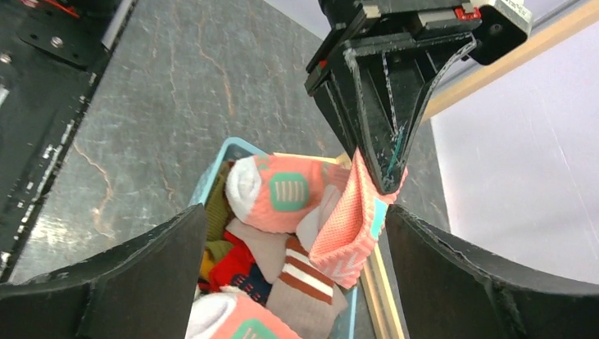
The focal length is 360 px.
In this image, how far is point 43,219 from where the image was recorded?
326 millimetres

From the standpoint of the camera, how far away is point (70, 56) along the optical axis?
0.393 metres

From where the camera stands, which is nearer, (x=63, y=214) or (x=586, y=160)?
(x=63, y=214)

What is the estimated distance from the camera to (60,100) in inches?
14.78

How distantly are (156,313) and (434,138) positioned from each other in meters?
0.926

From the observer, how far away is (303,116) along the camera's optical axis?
0.612 metres

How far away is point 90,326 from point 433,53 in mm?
225

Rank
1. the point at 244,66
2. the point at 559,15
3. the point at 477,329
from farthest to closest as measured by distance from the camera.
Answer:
the point at 559,15
the point at 244,66
the point at 477,329

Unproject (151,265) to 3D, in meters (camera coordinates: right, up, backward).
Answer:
(-0.039, -0.025, -0.092)

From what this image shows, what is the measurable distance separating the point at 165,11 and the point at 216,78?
12.2 cm

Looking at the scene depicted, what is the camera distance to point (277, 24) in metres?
0.676

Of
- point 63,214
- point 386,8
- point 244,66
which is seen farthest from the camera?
point 244,66

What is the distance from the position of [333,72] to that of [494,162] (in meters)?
0.696

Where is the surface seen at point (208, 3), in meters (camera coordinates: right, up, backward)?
(-0.149, 0.272, -0.580)

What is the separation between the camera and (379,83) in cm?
20.7

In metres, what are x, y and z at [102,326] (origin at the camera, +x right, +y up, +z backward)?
(-0.039, -0.031, -0.070)

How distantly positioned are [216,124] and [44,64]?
202mm

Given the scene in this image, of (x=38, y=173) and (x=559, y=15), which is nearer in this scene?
(x=38, y=173)

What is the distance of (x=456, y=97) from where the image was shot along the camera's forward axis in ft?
1.436

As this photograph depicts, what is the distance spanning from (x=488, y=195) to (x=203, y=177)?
24.45 inches

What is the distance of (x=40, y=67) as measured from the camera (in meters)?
0.374

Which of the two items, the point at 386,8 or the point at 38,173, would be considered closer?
the point at 386,8

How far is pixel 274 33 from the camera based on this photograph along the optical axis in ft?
2.153
